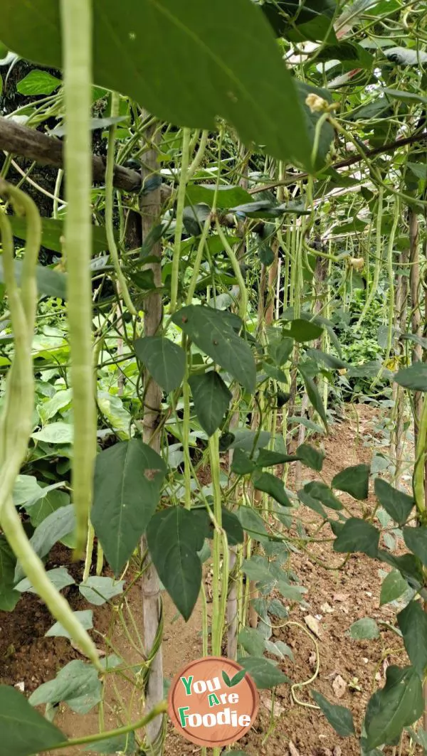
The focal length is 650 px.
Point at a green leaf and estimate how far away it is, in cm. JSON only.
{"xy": [126, 497], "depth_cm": 54.6}
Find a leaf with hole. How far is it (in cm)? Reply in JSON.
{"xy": [177, 554], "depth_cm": 56.5}
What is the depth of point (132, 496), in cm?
54.8
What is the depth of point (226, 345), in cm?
57.3
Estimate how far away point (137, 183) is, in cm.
71.0
